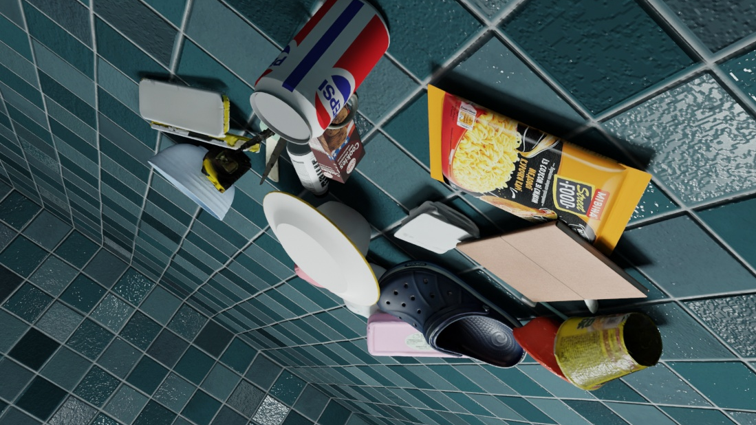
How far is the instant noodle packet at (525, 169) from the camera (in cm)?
63.8
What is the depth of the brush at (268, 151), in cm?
92.5
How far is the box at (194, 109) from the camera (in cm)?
92.2
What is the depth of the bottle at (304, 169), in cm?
87.1
